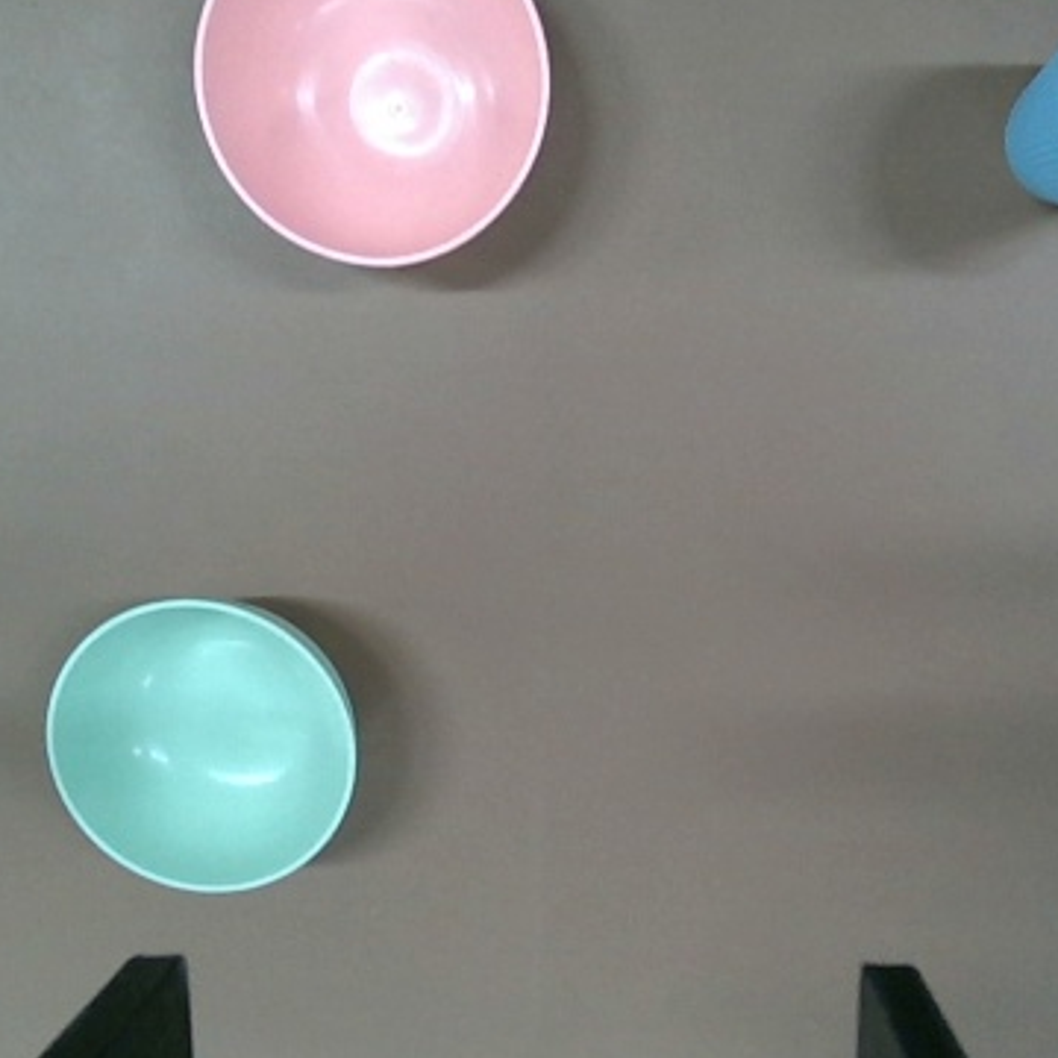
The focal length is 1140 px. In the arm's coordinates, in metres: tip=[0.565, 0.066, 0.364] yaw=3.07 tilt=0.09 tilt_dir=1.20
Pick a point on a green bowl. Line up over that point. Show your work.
Green bowl: pixel (201, 724)
Spot straight below the gripper: (598, 547)
Gap right in the picture: about -0.190 m
Gap up in the picture: about -0.084 m
Picture right, in the arm's axes = (cos(yaw), sin(yaw)) = (cos(3.07), sin(3.07)) = (-0.997, 0.072)
Picture up, in the arm's axes = (-sin(yaw), cos(yaw)) = (-0.072, -0.997)
Move = gap right * picture right + gap up * picture up = -0.190 * (-0.997, 0.072) + (-0.084) * (-0.072, -0.997) = (0.195, 0.070) m
New position = tip + move = (0.565, 0.066) + (0.195, 0.070) = (0.760, 0.136) m
Distance to move = sqrt(0.195^2 + 0.070^2) = 0.207 m
Lined up before moving (within 0.02 m)? 0.207 >= 0.02, so no
